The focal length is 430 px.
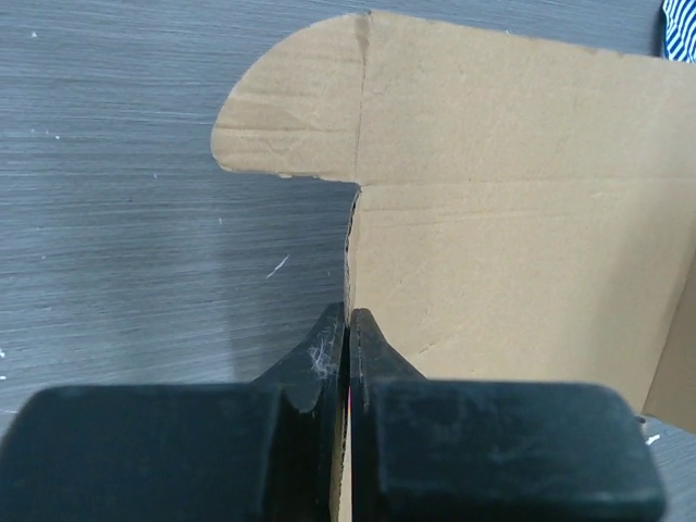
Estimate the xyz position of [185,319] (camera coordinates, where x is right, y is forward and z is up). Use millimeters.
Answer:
(-118, 308, -41)

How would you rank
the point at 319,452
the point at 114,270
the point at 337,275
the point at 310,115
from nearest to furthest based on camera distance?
the point at 319,452, the point at 310,115, the point at 114,270, the point at 337,275

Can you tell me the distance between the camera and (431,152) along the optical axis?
0.184 metres

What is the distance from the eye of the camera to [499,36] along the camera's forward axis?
0.578ft

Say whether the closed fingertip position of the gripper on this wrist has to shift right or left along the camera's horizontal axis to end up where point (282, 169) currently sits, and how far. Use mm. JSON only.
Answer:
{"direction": "left", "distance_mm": 23}

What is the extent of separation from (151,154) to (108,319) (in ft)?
0.397

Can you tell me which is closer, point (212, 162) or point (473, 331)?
point (473, 331)

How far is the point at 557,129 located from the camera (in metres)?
0.205

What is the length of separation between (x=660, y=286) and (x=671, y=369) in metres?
0.063

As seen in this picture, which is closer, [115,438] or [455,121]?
[115,438]

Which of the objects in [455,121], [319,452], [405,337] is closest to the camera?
[319,452]

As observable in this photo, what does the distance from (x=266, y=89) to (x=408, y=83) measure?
0.057 metres

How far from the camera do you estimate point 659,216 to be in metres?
0.253

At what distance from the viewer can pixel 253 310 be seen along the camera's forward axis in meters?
0.326

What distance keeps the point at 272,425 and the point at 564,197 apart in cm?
22.5

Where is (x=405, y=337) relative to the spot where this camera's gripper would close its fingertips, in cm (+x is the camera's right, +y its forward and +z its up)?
(3.0, 5.8, -1.9)

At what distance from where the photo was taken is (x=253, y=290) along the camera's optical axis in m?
0.327

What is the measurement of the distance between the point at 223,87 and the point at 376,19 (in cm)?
21.2

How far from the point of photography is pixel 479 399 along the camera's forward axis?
0.112 ft

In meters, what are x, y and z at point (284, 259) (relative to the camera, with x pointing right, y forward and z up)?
(-0.051, 0.338, 0.003)

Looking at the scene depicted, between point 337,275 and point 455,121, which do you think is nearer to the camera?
point 455,121

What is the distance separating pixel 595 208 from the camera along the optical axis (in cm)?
23.1

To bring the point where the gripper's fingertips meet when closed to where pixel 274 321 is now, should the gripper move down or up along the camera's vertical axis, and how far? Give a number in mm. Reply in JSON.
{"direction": "down", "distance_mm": 28}

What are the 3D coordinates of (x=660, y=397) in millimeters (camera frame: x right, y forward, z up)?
(217, 293, -94)

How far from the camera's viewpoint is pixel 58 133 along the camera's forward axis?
289 millimetres

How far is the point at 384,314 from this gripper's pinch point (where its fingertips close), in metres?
0.054

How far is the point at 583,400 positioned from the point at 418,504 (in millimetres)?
16
